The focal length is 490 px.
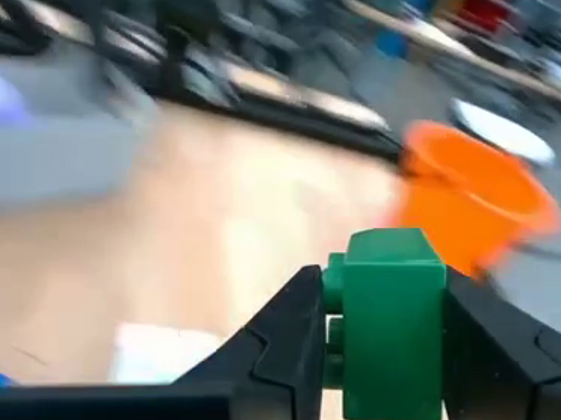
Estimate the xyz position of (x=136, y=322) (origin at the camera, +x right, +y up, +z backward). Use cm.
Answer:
(-10.2, -8.1, -36.5)

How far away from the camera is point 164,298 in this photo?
38.9cm

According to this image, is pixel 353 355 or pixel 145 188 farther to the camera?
pixel 145 188

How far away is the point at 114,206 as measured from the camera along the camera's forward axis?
44.9 cm

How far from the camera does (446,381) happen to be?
8.6cm

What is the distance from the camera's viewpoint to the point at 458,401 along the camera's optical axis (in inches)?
3.15

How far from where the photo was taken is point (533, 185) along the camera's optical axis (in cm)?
51.0

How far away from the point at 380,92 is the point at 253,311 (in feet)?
10.69

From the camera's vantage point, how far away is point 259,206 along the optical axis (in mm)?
530

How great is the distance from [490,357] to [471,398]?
1.2 cm

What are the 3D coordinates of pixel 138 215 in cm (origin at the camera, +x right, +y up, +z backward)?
(-12.6, -0.4, -45.2)

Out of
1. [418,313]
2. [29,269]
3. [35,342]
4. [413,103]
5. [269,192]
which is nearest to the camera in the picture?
[418,313]

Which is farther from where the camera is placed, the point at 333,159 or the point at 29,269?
the point at 333,159

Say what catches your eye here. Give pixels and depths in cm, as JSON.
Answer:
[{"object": "green block", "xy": [389, 322], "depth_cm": 9.0}]

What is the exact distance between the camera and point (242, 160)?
1.928 ft

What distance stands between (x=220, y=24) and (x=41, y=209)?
310 millimetres

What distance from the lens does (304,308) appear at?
0.266 ft

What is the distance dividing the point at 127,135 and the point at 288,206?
19.6cm
